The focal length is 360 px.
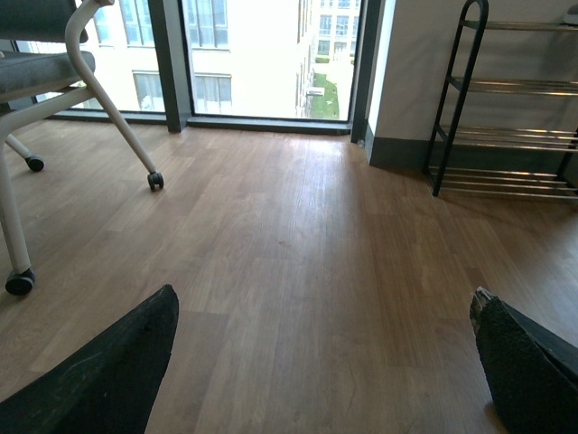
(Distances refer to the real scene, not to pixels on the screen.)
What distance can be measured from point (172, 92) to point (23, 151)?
642 mm

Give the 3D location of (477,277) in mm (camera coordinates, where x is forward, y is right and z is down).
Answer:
(830, 437, 127)

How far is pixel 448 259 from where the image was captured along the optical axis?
34.87 inches

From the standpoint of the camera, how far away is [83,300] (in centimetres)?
75.8

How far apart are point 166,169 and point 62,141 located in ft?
1.955

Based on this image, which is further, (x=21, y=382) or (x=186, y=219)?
(x=186, y=219)

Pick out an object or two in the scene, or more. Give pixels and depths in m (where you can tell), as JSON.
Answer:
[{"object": "tall window", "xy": [271, 54]}, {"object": "white-framed chair", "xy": [54, 80], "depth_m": 0.821}]

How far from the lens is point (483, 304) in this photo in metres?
0.092

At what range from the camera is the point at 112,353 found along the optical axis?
0.071m

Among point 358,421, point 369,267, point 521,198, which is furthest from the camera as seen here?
point 521,198

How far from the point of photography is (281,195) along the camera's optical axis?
115.0 centimetres

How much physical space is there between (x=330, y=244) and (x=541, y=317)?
1.565 ft

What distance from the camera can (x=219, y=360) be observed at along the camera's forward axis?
0.642m

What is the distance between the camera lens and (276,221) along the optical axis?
40.19 inches

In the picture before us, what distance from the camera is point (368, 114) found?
1519 millimetres

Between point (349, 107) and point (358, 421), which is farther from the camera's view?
point (349, 107)

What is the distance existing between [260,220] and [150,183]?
42.2 cm

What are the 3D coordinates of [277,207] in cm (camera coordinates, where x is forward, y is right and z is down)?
(108.4, -3.2, -4.3)
